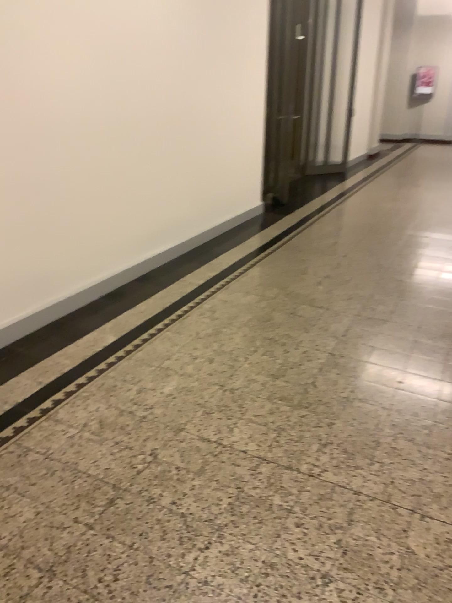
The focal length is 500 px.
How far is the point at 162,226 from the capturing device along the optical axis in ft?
13.5

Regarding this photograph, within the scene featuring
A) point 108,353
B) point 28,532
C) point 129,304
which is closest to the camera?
point 28,532

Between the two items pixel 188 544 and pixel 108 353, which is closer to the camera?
pixel 188 544

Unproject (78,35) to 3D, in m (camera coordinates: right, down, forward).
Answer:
(-0.86, -1.52, 2.95)

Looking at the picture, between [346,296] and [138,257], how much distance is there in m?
1.60

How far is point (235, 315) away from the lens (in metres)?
3.35

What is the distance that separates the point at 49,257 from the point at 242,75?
2.75 meters

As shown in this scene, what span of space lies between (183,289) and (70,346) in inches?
42.0

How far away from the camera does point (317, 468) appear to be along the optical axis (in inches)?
79.6

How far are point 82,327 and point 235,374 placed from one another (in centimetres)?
109

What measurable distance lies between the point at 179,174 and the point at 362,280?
5.65 feet

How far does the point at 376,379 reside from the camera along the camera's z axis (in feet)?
8.66

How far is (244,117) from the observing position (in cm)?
496

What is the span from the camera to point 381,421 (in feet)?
7.58

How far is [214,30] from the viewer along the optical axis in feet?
13.7

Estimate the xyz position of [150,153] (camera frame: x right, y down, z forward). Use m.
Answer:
(-0.56, -1.07, 3.78)

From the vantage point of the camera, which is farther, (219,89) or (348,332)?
(219,89)

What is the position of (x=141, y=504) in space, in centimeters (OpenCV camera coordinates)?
(-31, 77, 185)

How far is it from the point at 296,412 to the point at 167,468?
26.9 inches

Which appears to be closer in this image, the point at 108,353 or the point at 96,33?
the point at 108,353

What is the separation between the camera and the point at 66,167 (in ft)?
10.1

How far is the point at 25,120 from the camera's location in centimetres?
276

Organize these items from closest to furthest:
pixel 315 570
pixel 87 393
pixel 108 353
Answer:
pixel 315 570
pixel 87 393
pixel 108 353
